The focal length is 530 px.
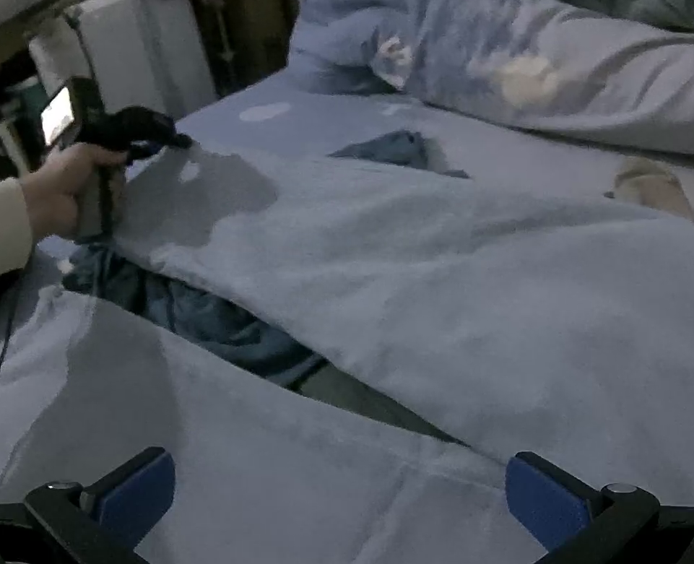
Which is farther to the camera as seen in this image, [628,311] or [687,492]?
[628,311]

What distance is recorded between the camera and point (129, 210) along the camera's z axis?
0.520m

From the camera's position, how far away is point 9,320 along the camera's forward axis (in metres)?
0.518

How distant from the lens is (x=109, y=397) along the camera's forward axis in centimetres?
39.6

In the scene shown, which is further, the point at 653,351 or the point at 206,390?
the point at 206,390

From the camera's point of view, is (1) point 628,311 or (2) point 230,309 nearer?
(1) point 628,311

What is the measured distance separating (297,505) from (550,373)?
0.168 metres

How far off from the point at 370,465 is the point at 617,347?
16.7 cm

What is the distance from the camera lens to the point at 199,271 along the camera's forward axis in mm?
438

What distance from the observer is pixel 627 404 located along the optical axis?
269 millimetres

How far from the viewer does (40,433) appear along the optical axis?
1.237 ft

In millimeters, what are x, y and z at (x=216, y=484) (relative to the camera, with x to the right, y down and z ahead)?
(-83, 128, 319)

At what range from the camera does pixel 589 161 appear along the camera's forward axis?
586 mm

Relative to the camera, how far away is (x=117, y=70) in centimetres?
107.1

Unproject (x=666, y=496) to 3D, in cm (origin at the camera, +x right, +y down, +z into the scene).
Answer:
(16.3, 10.5, 22.3)

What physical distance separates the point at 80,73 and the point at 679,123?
116.1cm

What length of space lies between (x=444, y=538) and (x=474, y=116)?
1.951 feet

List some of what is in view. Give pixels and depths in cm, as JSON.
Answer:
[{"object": "dark blue garment", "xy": [201, 318], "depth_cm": 40.9}, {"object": "rumpled blue duvet", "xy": [528, 36], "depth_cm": 62.4}]
